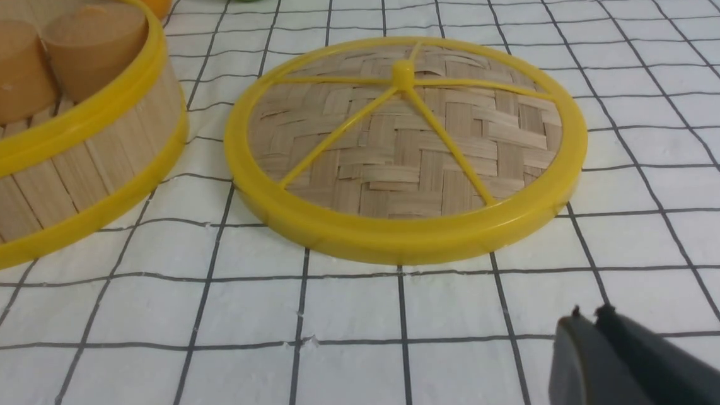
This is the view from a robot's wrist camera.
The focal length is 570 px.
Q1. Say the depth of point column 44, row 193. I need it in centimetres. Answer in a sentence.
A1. Point column 44, row 193 lies at roughly 28.9cm from the camera.

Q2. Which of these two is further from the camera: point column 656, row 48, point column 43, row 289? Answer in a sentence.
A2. Out of point column 656, row 48 and point column 43, row 289, the one further from the camera is point column 656, row 48.

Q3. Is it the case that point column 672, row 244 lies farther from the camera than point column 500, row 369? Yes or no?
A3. yes

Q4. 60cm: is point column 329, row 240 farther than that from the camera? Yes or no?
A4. no

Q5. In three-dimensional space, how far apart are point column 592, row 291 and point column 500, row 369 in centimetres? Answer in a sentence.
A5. From point column 592, row 291 to point column 500, row 369 it is 6.5cm.

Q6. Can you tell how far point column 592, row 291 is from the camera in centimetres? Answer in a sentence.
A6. From the viewpoint of this photo, point column 592, row 291 is 27.2cm away.

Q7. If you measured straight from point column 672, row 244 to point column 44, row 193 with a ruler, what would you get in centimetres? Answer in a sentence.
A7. Point column 672, row 244 and point column 44, row 193 sit about 31.9cm from each other.

